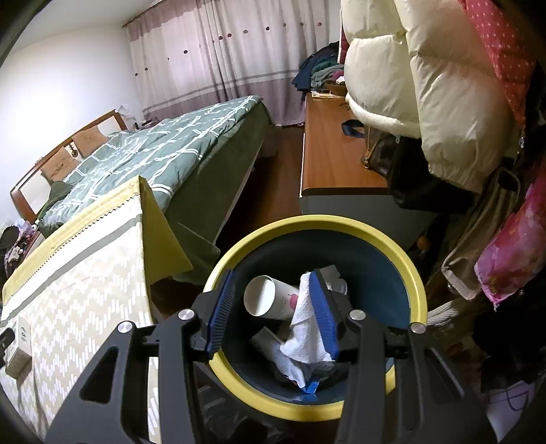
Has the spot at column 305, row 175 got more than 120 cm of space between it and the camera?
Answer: Nope.
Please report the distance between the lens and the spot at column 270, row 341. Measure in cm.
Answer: 25.3
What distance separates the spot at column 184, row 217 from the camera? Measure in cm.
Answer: 74.4
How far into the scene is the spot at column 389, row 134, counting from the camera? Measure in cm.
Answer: 43.1
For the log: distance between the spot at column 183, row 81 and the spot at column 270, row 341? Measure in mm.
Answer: 3302
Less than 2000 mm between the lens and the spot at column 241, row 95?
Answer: Nope.
